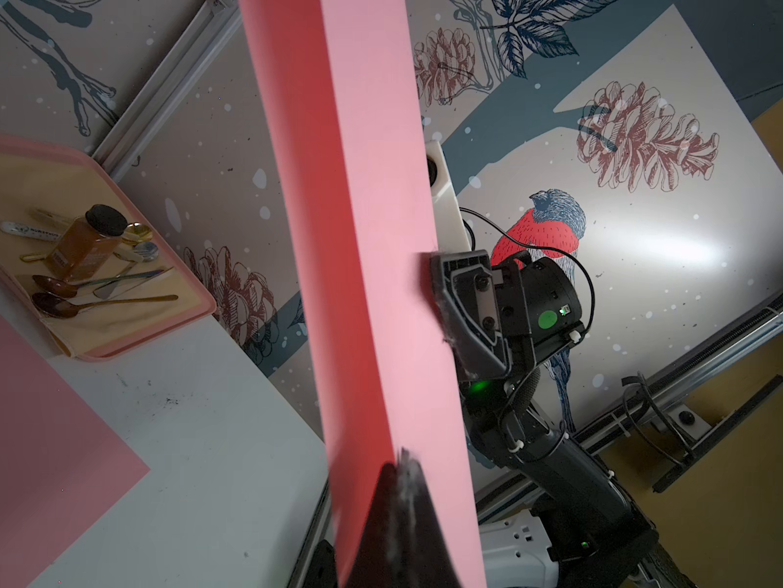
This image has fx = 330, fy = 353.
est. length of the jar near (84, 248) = 0.115m
